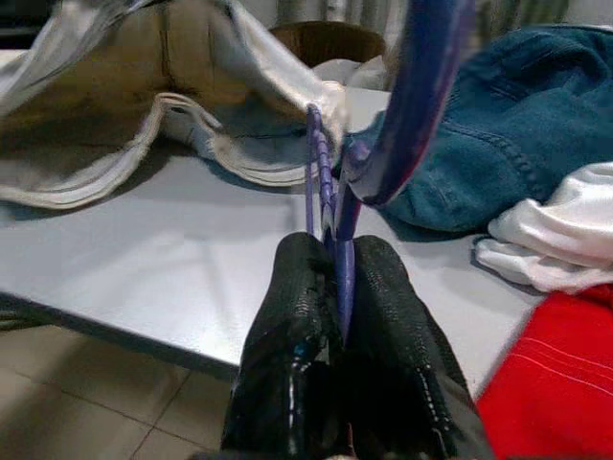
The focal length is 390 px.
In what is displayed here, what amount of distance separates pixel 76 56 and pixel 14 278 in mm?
156

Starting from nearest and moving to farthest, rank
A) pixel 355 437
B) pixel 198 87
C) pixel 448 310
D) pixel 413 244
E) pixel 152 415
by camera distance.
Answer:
1. pixel 355 437
2. pixel 448 310
3. pixel 413 244
4. pixel 198 87
5. pixel 152 415

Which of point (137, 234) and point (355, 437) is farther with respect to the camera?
point (137, 234)

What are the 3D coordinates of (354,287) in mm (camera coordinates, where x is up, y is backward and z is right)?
(-13, -74, 9)

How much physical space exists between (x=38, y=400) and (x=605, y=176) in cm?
115.8

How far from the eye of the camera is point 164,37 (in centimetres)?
34.1

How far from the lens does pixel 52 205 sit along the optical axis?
0.301m

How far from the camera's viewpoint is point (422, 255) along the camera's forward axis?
28.8 cm

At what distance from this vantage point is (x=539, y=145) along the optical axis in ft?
0.910

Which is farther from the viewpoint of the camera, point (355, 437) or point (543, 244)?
point (543, 244)

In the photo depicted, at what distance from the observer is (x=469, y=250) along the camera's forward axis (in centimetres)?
29.6

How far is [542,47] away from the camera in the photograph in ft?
1.053

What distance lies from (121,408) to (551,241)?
0.984m

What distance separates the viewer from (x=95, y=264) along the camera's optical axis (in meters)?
0.252

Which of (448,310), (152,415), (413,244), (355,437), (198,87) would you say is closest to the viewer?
(355,437)

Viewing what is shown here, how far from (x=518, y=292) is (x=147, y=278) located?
0.802 ft

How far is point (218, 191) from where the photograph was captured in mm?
345

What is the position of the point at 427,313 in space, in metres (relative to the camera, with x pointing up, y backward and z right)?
(-0.016, -0.069, 0.021)

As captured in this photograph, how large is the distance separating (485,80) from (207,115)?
0.847 feet

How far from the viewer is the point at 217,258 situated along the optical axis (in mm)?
268

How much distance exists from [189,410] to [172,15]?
2.831 ft

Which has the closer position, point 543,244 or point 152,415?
point 543,244

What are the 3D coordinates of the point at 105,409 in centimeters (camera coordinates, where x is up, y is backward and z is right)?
(-44.3, -89.7, -47.6)
